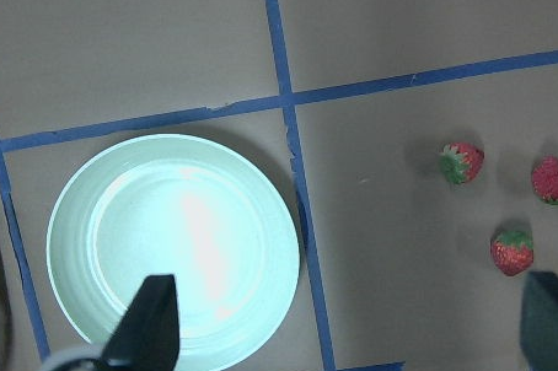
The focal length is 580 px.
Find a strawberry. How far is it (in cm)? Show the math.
Pixel: (511, 247)
Opposite edges: (511, 231), (511, 275)
Size in pixels = 275 - 231 = 44 px
Real size ≈ 3.4 cm
Distance = focal length · real size / size in pixels = 580 · 3.4 / 44 = 44.8 cm
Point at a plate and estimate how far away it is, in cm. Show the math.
Pixel: (176, 204)
Opposite edges: (57, 204), (292, 298)
Size in pixels = √((292 - 57)² + (298 - 204)²) = 253 px
Real size ≈ 19.7 cm
Distance = focal length · real size / size in pixels = 580 · 19.7 / 253 = 45.2 cm
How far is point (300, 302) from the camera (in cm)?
47.8
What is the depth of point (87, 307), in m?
0.47
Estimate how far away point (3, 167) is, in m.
0.46
